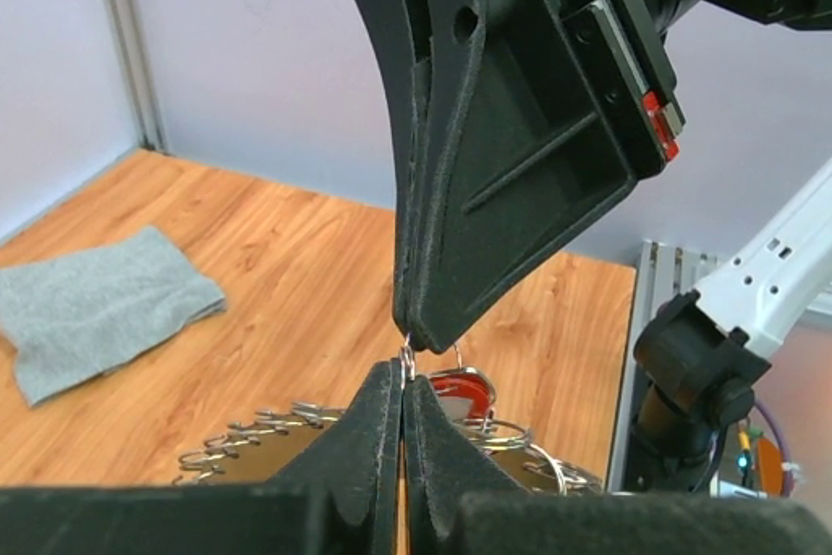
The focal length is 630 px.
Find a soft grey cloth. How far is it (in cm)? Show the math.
Location: (80, 314)
Edges: (10, 339), (187, 259)
Apparent span = √((187 − 10)² + (339 − 259)²) = 194 px
Actual span ≈ 19.0 cm
Depth = focal length × actual span / apparent span = 630 × 19.0 / 194 = 61.7 cm
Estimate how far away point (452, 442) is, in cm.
9.8
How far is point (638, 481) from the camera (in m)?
0.53
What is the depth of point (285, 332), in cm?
65.0
